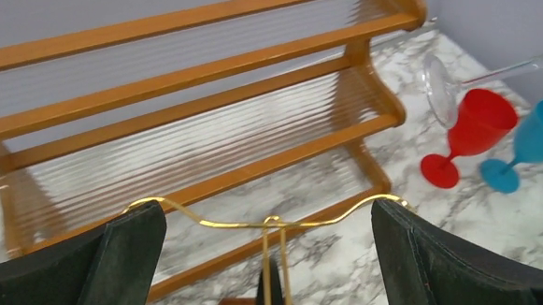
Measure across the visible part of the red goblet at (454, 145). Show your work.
Actual size: about 18.1 cm
Edges: (424, 176), (503, 97)
Size in the image = sqrt((503 - 424)^2 + (176 - 97)^2) = 112 px
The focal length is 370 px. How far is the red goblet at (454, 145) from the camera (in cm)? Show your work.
Distance = focal length * actual size / size in the image = 370 * 18.1 / 112 = 59.8 cm
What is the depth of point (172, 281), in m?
0.489
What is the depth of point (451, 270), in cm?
8.1
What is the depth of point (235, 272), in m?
0.529
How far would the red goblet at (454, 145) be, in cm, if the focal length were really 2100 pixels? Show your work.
Distance = focal length * actual size / size in the image = 2100 * 18.1 / 112 = 339.4 cm
